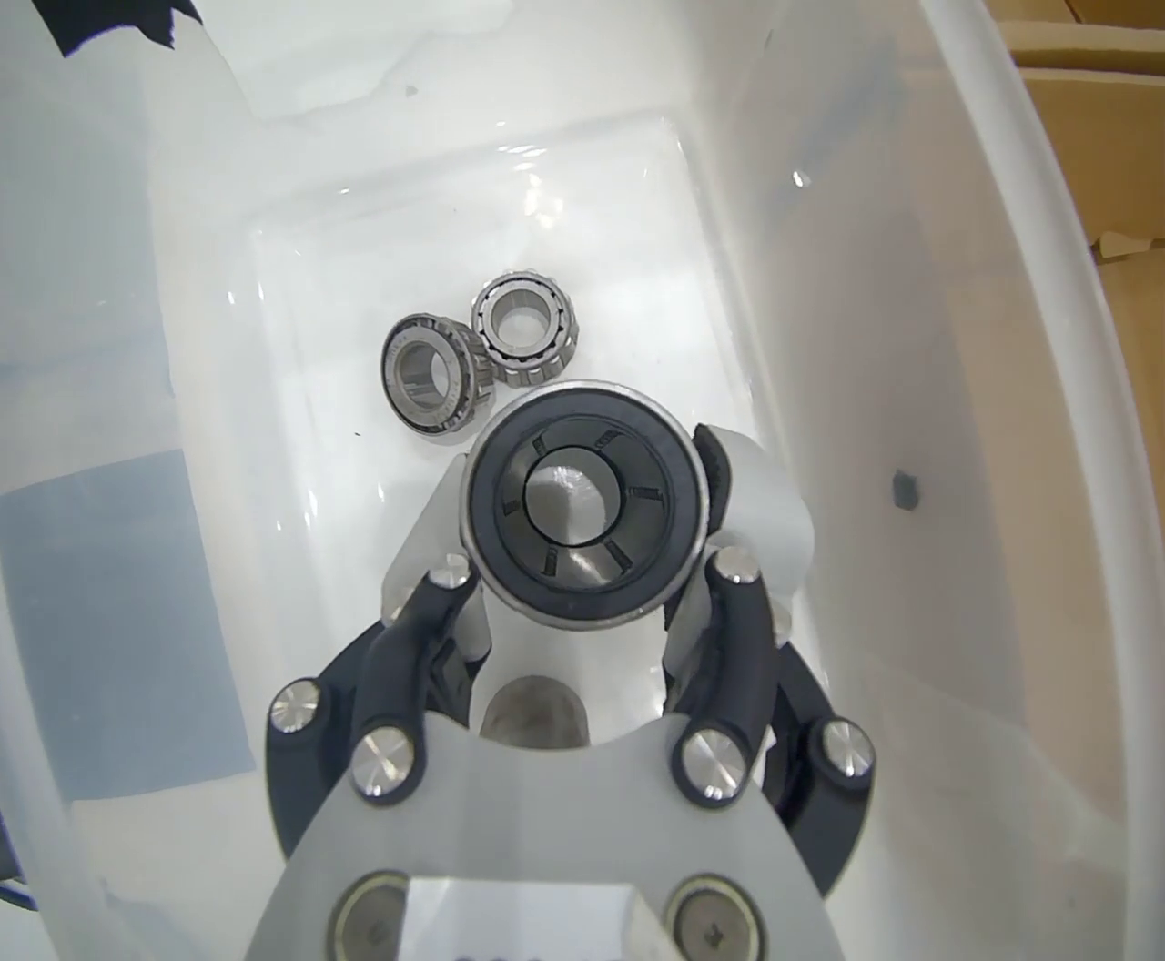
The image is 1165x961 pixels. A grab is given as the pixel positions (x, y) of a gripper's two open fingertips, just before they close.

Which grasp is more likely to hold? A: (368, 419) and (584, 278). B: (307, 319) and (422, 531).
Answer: A

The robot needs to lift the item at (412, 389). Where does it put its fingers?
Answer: [[439, 291], [529, 424]]

